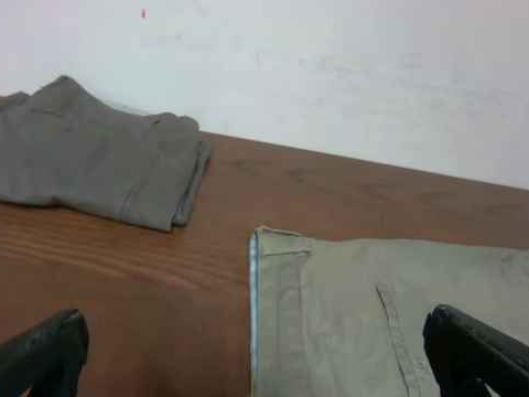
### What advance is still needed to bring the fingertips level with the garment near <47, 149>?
33.4 centimeters

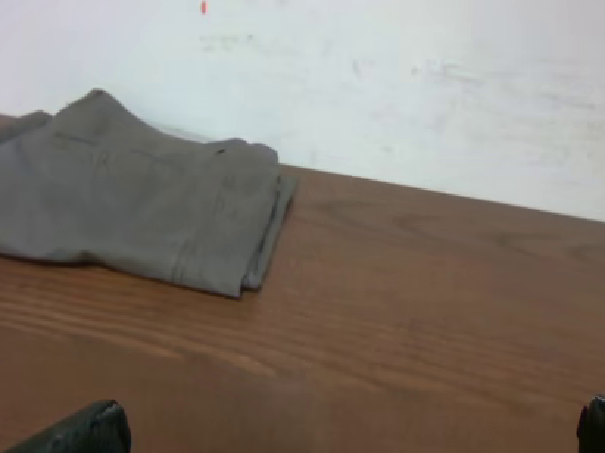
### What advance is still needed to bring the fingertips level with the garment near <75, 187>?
33.5 centimeters

